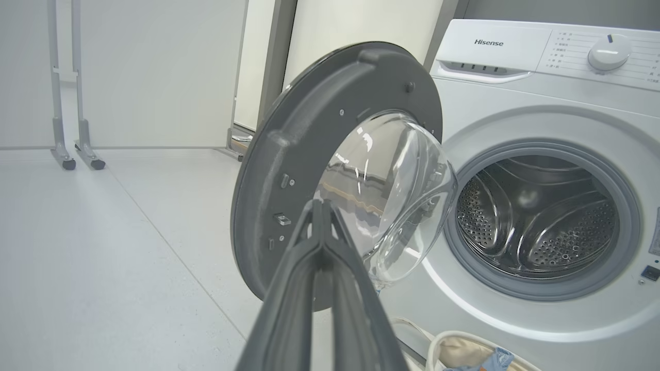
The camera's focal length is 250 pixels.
Depth estimate for the spot at (182, 351), please.
A) 7 in
B) 39 in
C) 22 in
D) 13 in
Answer: C) 22 in
Between the washing machine door located at (289, 169) and the cream basket located at (464, 351), which is further from where the shot was taken?
A) the cream basket
B) the washing machine door
Answer: A) the cream basket
what depth is the spot at (268, 43) at
A) 81 in
B) 122 in
Answer: A) 81 in
